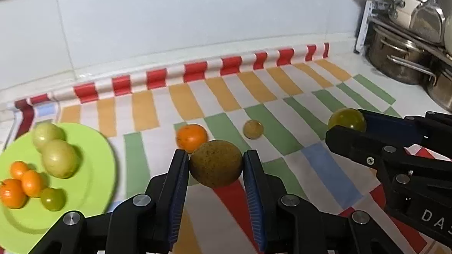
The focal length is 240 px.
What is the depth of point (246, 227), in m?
0.22
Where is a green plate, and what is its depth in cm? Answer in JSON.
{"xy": [35, 222], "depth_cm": 19.0}
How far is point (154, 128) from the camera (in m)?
0.34
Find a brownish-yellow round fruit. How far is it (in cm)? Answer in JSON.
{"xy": [214, 165], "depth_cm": 11.1}
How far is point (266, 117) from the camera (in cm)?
37.1
